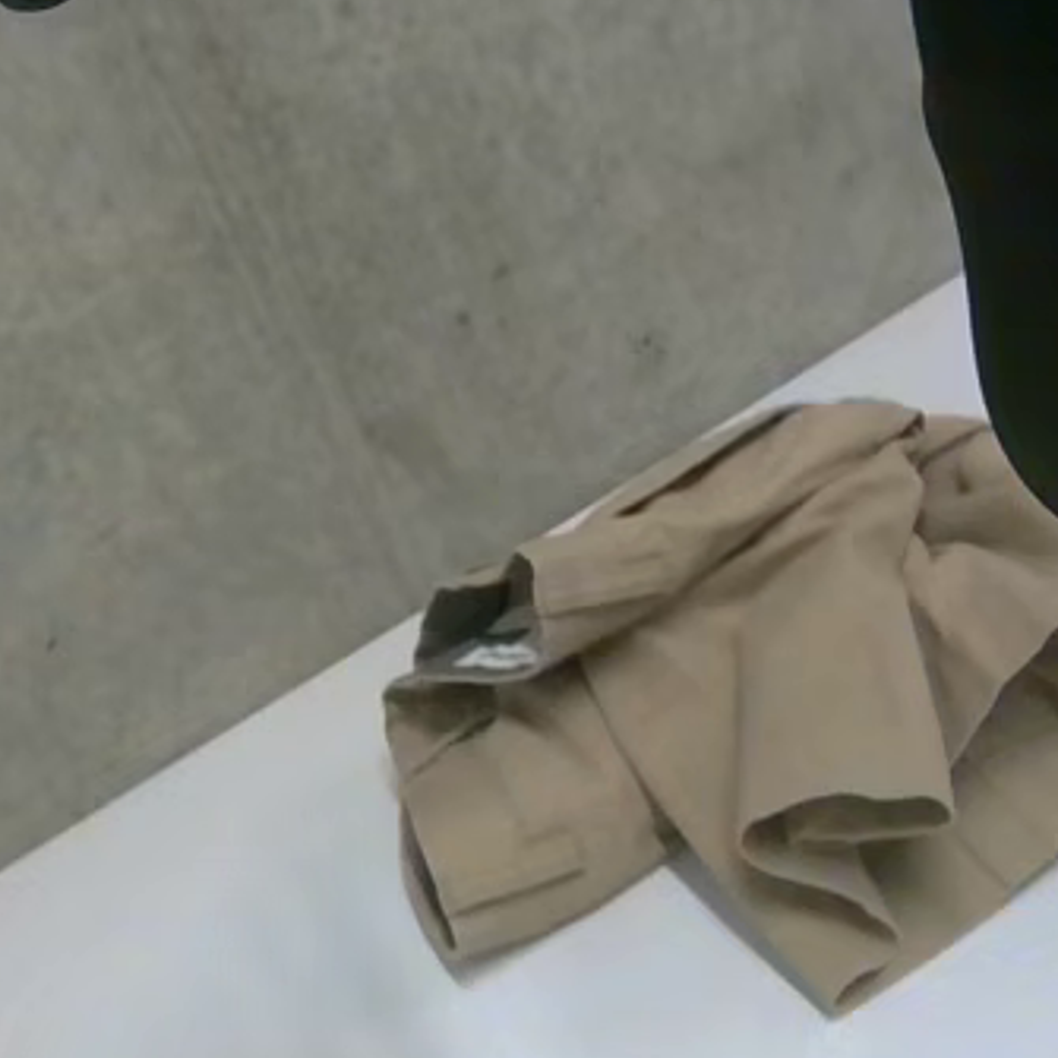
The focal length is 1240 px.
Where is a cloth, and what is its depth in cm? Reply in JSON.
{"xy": [822, 661], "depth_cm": 42.5}
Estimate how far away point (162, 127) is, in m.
0.701
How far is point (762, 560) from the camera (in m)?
0.495
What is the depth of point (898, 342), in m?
0.857
